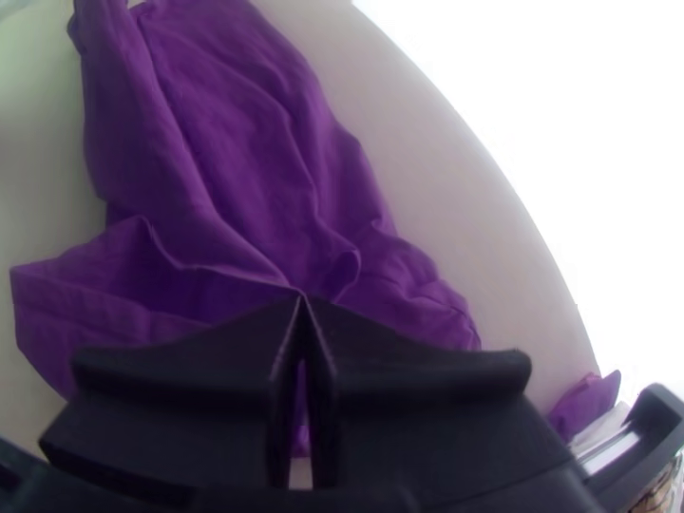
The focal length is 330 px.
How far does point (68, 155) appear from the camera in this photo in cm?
22.1

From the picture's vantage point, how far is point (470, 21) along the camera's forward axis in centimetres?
45.3

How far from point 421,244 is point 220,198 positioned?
0.184m

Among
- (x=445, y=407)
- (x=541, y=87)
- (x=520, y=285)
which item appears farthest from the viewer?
(x=541, y=87)

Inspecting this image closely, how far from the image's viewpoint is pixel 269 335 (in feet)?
0.209

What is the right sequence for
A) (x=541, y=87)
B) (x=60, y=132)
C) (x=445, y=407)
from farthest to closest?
(x=541, y=87)
(x=60, y=132)
(x=445, y=407)

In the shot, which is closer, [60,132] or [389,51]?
[60,132]

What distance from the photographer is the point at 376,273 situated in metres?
0.234

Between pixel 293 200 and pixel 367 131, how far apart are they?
136 mm

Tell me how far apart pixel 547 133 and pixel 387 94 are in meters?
0.327

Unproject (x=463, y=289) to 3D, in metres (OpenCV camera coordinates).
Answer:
(0.119, 0.034, 0.304)

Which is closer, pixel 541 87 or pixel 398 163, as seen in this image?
pixel 398 163

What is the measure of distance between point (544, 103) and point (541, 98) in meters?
0.011

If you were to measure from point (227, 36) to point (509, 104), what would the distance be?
42.9 centimetres

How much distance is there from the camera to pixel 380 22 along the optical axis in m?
0.404

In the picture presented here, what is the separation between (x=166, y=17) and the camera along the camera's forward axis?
11.18 inches

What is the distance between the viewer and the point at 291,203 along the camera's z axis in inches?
9.53

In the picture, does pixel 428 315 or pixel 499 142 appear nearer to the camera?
pixel 428 315

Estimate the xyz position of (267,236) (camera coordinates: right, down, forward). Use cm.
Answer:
(-5.4, -1.4, 23.2)

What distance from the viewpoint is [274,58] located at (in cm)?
29.2

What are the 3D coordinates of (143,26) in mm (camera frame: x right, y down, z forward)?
(-233, -273, 264)

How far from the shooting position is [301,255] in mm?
228

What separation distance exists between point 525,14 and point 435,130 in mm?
332
